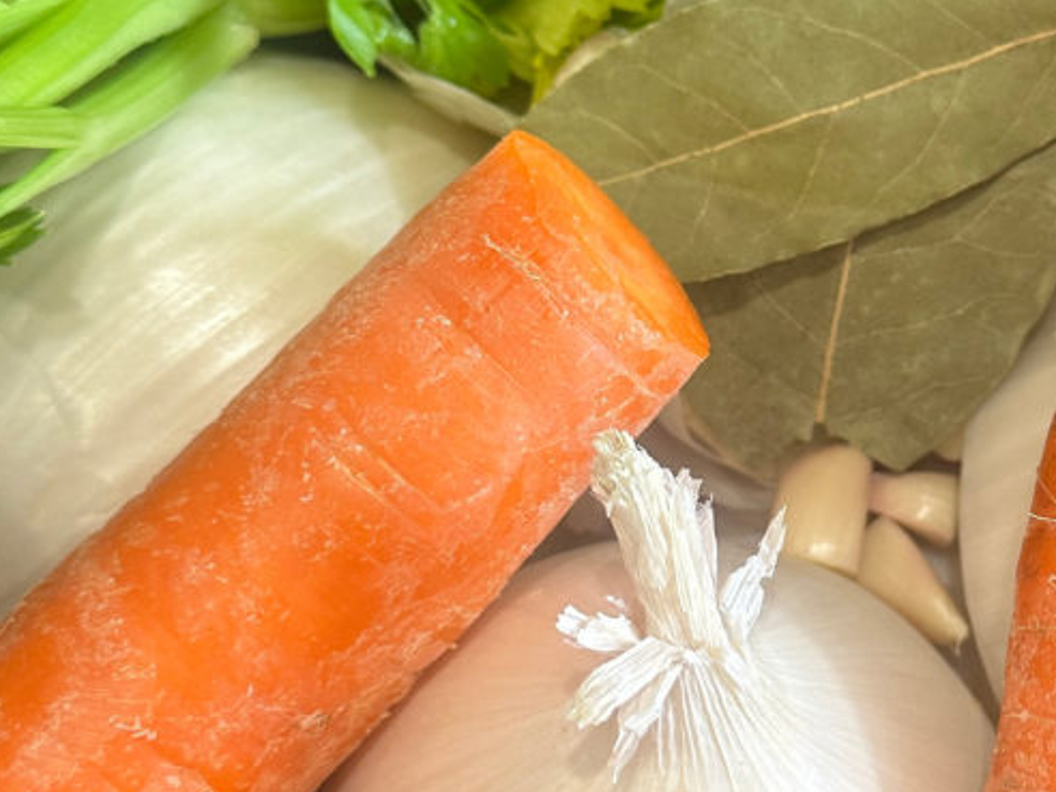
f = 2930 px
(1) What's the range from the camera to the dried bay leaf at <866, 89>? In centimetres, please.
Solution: 33.7 cm
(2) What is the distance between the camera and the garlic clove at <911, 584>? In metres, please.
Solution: 0.350 m
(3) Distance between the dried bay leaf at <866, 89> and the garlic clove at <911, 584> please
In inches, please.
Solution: 2.4 in
